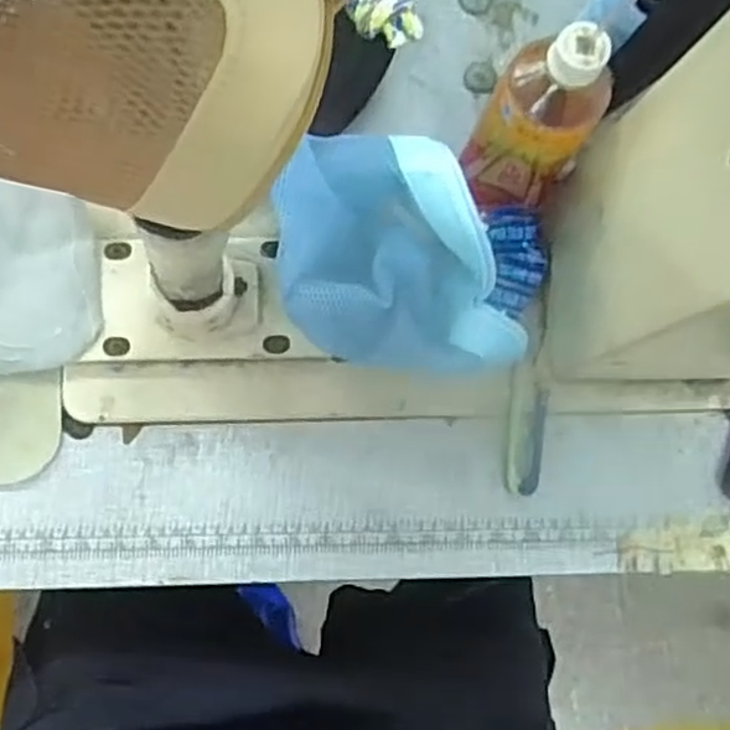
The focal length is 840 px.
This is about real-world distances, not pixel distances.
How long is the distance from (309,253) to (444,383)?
0.153 m

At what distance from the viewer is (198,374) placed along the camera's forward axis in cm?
60.8

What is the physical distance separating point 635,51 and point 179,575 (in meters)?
0.454

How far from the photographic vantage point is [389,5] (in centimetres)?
20.2

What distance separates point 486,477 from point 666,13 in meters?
0.325

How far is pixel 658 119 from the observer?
0.488 m

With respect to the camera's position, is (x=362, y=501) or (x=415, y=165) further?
(x=362, y=501)

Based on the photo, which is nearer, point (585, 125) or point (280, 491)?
point (585, 125)

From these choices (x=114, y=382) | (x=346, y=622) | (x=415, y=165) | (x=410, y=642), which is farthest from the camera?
(x=346, y=622)

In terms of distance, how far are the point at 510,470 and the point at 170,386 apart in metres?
0.258

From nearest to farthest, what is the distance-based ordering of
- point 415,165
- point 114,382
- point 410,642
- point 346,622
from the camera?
point 415,165
point 114,382
point 410,642
point 346,622

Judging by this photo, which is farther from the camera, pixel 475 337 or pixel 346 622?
pixel 346 622

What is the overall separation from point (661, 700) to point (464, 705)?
81.0 centimetres

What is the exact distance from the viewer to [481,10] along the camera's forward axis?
2.260 feet

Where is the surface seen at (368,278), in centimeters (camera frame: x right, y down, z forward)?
(0.1, -5.7, 56.2)

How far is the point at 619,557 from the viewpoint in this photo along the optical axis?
0.644 metres

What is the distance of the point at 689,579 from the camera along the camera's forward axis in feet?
4.737

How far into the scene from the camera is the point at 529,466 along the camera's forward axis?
641 mm

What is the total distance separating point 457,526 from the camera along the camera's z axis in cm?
63.1

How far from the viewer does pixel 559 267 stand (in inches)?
24.66

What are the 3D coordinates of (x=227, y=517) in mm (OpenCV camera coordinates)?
(-101, 111, 606)

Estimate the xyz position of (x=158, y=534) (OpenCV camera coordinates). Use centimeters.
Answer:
(-15.0, 12.3, 59.6)

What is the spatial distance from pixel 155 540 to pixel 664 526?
0.374 m
